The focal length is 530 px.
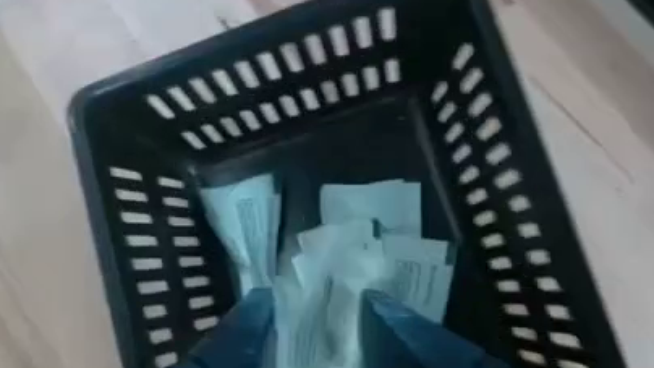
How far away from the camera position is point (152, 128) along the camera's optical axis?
6.40 inches

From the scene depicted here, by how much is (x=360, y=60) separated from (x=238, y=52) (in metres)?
0.037

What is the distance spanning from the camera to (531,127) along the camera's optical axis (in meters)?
0.129

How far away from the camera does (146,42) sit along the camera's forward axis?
0.204m

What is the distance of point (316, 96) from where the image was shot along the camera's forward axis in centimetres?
16.9

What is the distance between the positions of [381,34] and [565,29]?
7.2 cm

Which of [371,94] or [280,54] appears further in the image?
[371,94]

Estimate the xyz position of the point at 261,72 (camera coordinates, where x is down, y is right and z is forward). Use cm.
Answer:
(-3.1, -1.9, 14.9)

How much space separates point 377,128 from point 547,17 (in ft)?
0.219

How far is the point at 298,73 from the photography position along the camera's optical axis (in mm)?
155

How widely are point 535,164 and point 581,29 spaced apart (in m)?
0.081

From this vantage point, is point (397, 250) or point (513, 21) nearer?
point (397, 250)

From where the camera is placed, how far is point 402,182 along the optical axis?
0.174 meters

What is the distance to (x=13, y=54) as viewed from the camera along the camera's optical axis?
211mm

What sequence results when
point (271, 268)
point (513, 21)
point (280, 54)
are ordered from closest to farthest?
point (280, 54), point (271, 268), point (513, 21)

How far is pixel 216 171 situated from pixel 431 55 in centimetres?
8.2

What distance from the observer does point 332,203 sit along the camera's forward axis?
0.567 ft

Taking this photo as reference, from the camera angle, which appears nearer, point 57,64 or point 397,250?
point 397,250

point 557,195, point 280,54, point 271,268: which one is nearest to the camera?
point 557,195

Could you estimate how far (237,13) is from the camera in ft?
0.659

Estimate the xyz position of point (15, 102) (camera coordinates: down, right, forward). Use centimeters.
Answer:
(-3.4, -12.8, 20.6)

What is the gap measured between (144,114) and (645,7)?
0.160 metres

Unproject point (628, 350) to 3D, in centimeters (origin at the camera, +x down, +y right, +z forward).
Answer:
(5.1, 9.1, 16.5)
